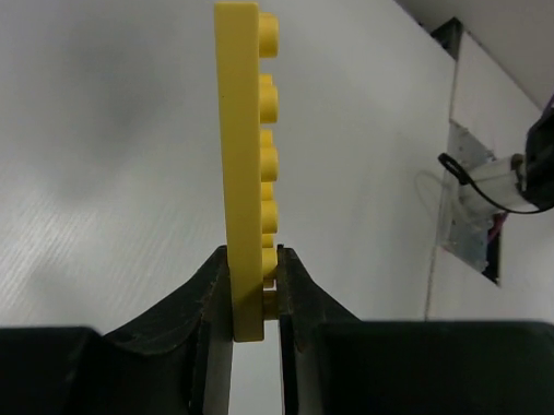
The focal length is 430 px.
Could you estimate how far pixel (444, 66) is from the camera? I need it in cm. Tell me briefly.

Looks like 64.8 cm.

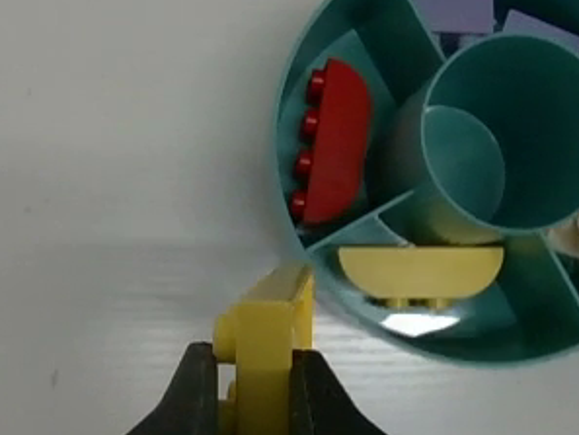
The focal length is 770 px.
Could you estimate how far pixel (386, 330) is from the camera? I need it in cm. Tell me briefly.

Looks like 29.2 cm.

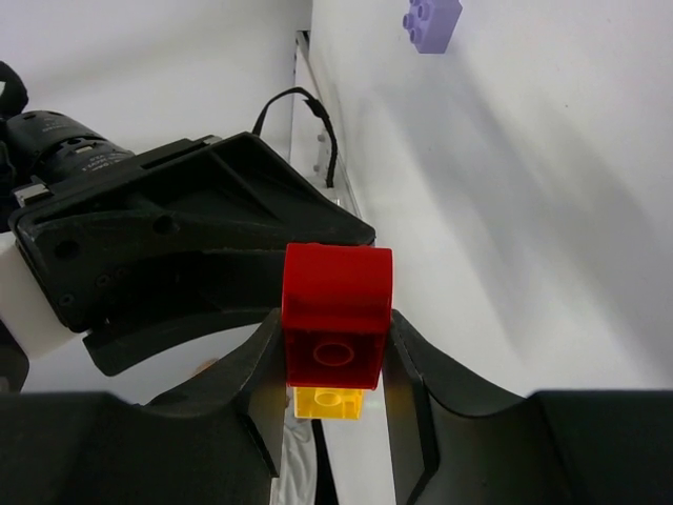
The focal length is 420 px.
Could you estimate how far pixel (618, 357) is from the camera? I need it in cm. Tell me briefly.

Looks like 17.4 cm.

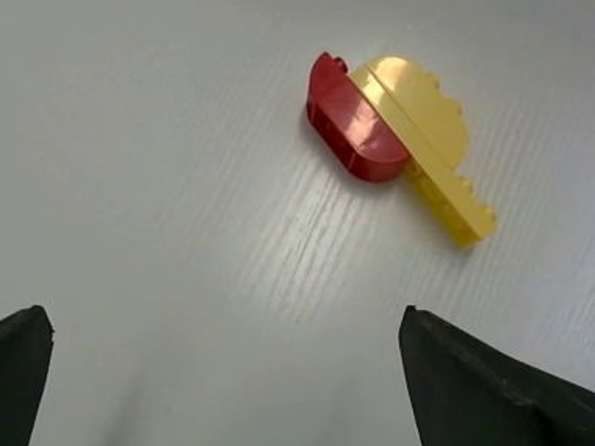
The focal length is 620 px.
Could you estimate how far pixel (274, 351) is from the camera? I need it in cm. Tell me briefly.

Looks like 28.9 cm.

